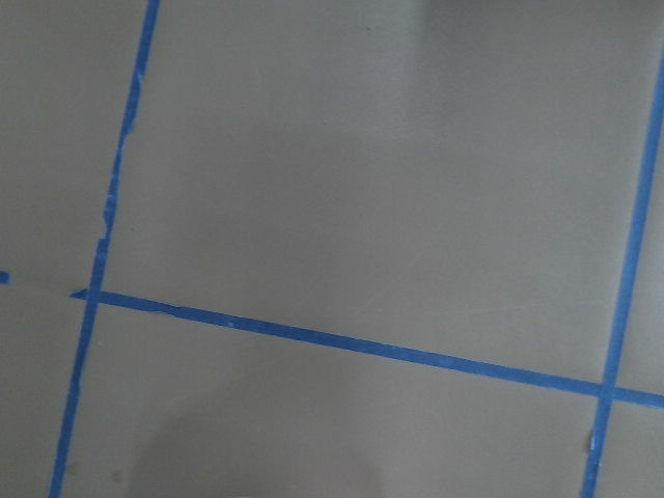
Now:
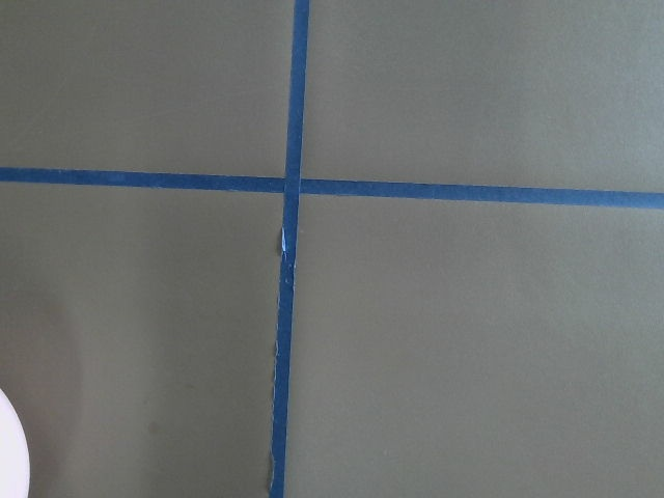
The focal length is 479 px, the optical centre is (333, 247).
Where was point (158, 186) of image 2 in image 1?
[483, 374]
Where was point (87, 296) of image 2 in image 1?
[405, 463]
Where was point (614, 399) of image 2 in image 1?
out of view
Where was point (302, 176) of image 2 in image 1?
[617, 385]
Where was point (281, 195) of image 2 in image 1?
[596, 399]
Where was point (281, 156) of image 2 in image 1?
[600, 364]
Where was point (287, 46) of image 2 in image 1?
[618, 266]
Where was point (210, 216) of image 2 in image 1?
[527, 408]
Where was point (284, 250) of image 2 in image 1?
[592, 449]
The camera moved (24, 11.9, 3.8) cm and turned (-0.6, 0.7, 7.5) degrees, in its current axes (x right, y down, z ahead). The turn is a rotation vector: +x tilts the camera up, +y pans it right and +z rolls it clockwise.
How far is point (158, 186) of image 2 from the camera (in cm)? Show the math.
Match in image 1: (483, 374)
Lens distortion: small
Corrected for the turn = (483, 374) rotated by (0.6, -0.7, -7.5) degrees = (491, 348)
Disparity in x = 491 - 158 = 333 px
Pixels from centre = 491 - 333 = 158 px
Depth = (focal length * move right - pixels from centre * move ahead) / disparity = (479 * 24 - 158 * 3.8) / 333 = (11496 - 600.4) / 333 = 10895.6 / 333 = 32.7 cm
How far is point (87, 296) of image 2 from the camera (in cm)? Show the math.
Match in image 1: (405, 463)
Lens distortion: small
Corrected for the turn = (405, 463) rotated by (0.6, -0.7, -7.5) degrees = (426, 446)
Disparity in x = 426 - 87 = 339 px
Pixels from centre = 426 - 333 = 93 px
Depth = (focal length * move right - pixels from centre * move ahead) / disparity = (479 * 24 - 93 * 3.8) / 339 = (11496 - 353.4) / 339 = 11142.6 / 339 = 32.9 cm
